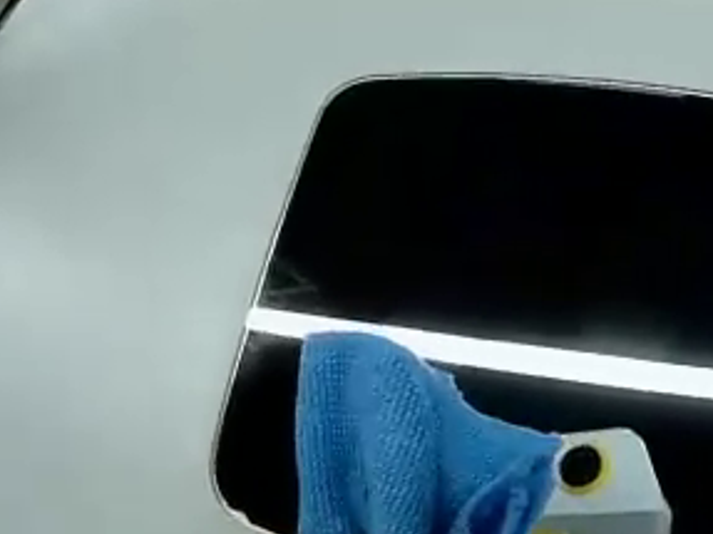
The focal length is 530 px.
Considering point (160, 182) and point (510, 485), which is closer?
point (510, 485)

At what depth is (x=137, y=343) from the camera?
0.194 metres

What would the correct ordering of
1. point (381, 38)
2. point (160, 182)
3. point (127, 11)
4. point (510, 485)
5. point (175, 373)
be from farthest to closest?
point (127, 11), point (160, 182), point (381, 38), point (175, 373), point (510, 485)

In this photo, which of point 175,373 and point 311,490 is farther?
point 175,373

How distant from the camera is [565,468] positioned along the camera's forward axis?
11.0 cm

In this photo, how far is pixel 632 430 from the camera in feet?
0.359

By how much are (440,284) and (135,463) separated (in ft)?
0.426

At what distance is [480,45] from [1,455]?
0.965ft

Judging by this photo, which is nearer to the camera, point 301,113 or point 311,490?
point 311,490

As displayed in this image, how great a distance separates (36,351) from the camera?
0.224 m

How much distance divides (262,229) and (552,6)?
14.2 cm

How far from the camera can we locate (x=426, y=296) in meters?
0.146

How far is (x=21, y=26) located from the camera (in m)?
0.491

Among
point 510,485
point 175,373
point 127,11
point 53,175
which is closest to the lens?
point 510,485

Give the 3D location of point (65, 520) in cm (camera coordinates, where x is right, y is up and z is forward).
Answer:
(-12.6, -10.5, 17.9)

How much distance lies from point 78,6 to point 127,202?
0.316 meters

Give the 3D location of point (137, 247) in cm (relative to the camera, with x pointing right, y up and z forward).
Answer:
(-9.5, 1.0, 21.5)

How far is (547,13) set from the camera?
17.6 cm

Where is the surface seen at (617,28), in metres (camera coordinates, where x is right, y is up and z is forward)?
(0.094, 0.090, 0.161)

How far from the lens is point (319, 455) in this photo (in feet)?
0.373

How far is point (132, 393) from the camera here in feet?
0.610

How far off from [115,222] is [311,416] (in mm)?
163

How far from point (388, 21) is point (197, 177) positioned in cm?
10.5
